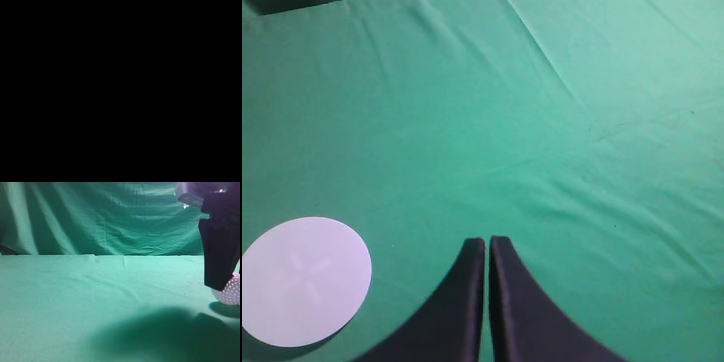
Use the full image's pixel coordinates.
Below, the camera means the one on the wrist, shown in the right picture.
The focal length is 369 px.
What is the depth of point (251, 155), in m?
0.423
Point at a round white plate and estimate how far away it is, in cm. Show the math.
Position in the image: (303, 281)
Edges: (307, 217), (307, 345)
Size in the image = 345 - 217 = 128 px
Real size ≈ 11.8 cm
Distance from the camera = focal length * real size / size in the image = 369 * 11.8 / 128 = 34.0 cm
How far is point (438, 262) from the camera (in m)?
0.370
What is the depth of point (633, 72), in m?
0.522
